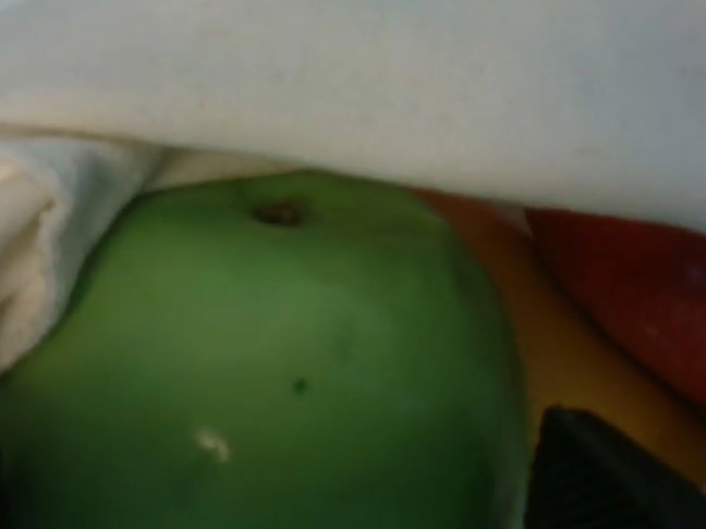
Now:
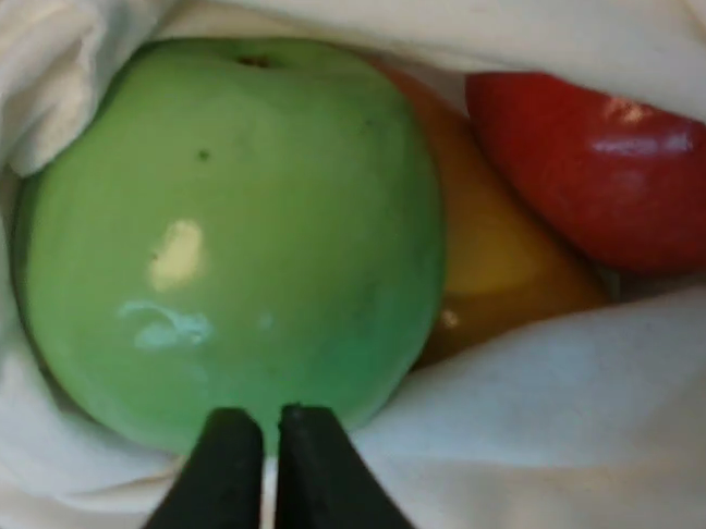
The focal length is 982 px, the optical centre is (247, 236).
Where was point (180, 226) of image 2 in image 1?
moved
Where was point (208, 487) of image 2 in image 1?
on the gripper
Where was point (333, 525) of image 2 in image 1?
on the gripper
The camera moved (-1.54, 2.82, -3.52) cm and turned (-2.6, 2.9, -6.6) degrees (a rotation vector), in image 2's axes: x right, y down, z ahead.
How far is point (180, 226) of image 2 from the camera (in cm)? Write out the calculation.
In image 1: it moved, so can't triangulate
Depth ~ 15.8 cm
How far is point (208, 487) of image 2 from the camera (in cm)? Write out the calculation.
In image 1: it moves with the camera, so can't triangulate
Depth ~ 9.4 cm
